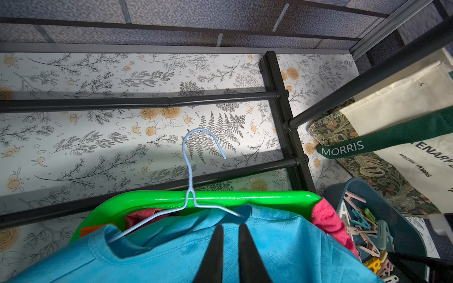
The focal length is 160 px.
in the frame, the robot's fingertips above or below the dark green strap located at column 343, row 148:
Below.
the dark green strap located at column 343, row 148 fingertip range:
39.4 cm.
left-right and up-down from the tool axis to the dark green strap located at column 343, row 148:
Right: 27.1 cm, down: 9.8 cm.
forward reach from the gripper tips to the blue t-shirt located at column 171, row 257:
4.5 cm.
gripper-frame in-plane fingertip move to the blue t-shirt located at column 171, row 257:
Left: 6.7 cm, down: 10.9 cm.
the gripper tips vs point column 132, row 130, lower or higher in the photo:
Lower.
